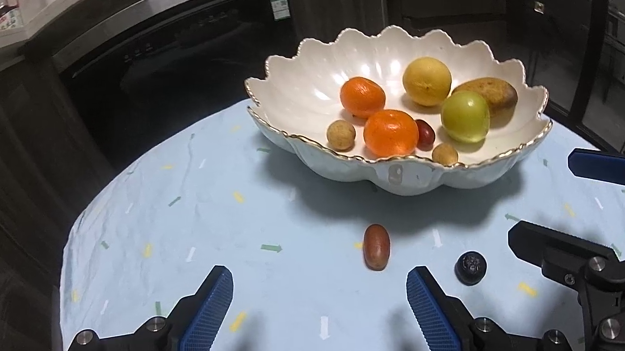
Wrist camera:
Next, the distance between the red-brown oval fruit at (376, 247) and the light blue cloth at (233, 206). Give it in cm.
That's roughly 12.6 cm.

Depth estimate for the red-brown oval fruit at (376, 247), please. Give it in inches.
The red-brown oval fruit at (376, 247) sits about 6.7 in away.

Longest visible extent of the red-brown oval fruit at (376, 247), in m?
I make the red-brown oval fruit at (376, 247) about 0.031 m.

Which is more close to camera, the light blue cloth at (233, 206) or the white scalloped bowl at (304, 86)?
I'd say the light blue cloth.

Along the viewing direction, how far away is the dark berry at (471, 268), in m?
It's 0.150 m away.

